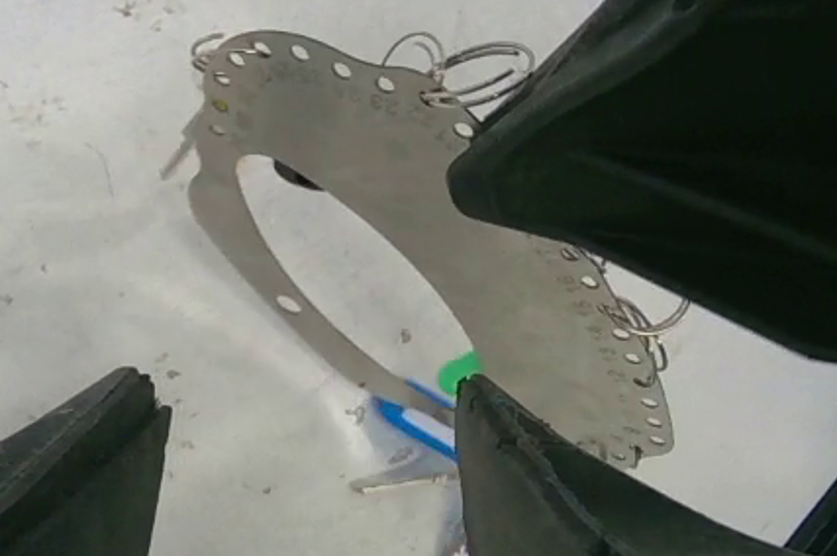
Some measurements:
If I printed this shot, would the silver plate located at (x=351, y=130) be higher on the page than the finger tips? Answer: Yep.
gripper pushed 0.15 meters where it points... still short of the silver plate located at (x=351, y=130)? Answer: Nope.
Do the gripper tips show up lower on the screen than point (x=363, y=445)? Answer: Nope.
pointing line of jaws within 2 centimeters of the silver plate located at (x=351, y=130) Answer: Yep.
